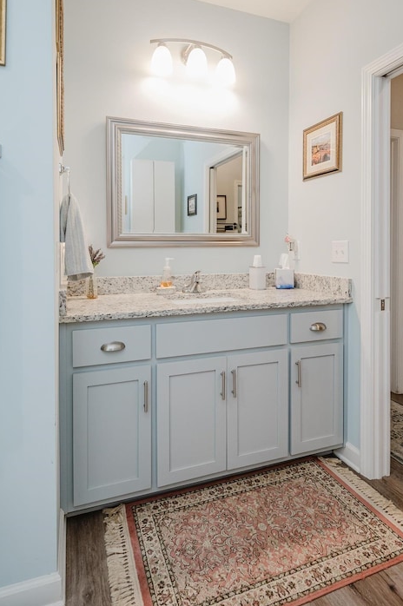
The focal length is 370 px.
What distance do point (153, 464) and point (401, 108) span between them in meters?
3.05

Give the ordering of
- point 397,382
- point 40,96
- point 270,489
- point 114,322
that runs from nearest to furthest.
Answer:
1. point 40,96
2. point 114,322
3. point 270,489
4. point 397,382

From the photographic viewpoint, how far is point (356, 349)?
6.56 feet

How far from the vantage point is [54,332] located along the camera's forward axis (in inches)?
47.3

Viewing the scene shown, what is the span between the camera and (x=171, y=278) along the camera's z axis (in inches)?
85.4

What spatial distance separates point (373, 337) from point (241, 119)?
1537mm

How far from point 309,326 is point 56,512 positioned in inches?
54.0

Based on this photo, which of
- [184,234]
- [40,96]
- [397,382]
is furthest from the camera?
[397,382]

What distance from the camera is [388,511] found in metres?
1.74

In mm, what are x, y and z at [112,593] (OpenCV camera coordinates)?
(-303, 964, 1341)

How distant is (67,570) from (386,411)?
1586 millimetres

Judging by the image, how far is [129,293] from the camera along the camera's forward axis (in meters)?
2.11

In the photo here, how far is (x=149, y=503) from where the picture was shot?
1.78 meters

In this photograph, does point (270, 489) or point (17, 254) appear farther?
point (270, 489)

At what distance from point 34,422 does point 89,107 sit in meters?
1.64

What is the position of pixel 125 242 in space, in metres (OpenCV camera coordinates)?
(-0.44, -0.36, 2.08)

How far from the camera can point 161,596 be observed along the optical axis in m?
1.33

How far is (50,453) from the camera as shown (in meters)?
1.24

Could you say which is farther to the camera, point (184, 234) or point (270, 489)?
point (184, 234)

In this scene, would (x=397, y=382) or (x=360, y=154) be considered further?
(x=397, y=382)

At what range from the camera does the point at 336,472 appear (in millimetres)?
2025

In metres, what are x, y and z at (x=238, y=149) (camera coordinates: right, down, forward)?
(0.24, -1.00, 2.30)

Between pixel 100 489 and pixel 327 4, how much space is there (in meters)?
2.78
